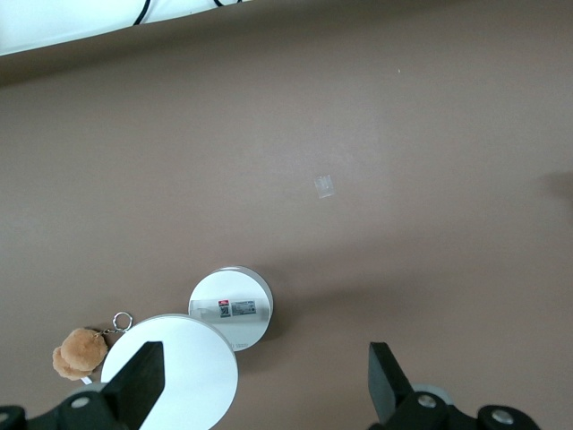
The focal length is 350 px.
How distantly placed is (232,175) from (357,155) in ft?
0.605

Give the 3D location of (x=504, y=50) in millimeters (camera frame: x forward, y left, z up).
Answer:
(481, -301, 235)

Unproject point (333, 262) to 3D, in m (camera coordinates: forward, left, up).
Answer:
(0.512, -0.065, -0.065)

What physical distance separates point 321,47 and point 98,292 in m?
0.495

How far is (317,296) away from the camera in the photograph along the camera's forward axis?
20.31 inches

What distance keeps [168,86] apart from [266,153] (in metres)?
0.175

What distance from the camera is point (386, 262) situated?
20.00 inches

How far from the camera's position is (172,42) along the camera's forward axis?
50.3cm

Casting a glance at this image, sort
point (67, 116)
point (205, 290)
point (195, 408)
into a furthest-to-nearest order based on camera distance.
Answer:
1. point (67, 116)
2. point (205, 290)
3. point (195, 408)

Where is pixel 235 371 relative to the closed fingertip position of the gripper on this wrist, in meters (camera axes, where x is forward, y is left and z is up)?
(0.149, 0.039, -0.076)

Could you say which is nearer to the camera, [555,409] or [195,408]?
[195,408]

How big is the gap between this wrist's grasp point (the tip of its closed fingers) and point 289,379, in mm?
404

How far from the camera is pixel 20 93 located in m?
0.518

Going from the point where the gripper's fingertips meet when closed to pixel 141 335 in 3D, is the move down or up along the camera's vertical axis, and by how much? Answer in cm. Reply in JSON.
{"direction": "down", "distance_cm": 4.0}

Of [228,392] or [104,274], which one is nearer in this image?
[228,392]

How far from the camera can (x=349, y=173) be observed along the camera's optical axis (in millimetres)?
503

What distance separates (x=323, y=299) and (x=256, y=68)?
351 millimetres

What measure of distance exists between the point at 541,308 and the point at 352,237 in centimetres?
29.3

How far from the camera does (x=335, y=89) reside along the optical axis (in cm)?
49.6

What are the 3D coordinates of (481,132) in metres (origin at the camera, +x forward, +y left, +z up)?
(0.490, -0.273, 0.123)

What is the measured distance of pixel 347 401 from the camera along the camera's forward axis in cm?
52.3

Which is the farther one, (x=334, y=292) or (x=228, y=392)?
(x=334, y=292)

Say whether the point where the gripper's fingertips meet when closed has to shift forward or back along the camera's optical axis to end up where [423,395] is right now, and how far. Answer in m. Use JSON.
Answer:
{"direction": "back", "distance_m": 0.058}

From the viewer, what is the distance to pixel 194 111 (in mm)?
508

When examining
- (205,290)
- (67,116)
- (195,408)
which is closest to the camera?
(195,408)

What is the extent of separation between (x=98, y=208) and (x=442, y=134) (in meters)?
0.520

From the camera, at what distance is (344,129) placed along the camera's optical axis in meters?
0.499
